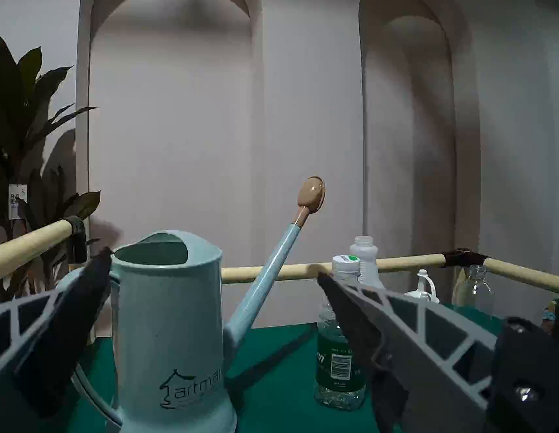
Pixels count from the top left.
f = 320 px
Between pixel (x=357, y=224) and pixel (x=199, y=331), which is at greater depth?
Pixel (x=357, y=224)

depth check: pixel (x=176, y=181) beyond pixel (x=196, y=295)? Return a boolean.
True

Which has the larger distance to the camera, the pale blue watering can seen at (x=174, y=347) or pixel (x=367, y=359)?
The pale blue watering can seen at (x=174, y=347)

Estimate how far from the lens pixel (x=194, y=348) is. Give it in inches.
10.9 in

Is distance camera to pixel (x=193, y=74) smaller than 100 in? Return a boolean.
True

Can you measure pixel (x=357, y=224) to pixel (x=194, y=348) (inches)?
54.5 in

